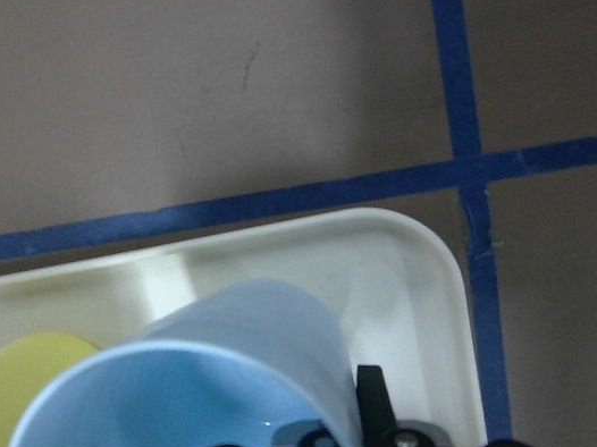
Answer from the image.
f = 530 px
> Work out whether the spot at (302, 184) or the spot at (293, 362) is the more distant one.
The spot at (302, 184).
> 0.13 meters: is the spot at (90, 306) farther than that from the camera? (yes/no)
Yes.
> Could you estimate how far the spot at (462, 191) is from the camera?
0.188 meters.
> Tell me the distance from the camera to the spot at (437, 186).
0.189 meters.
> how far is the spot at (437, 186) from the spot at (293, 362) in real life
0.093 meters.
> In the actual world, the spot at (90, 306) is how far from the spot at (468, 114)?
0.160 meters.
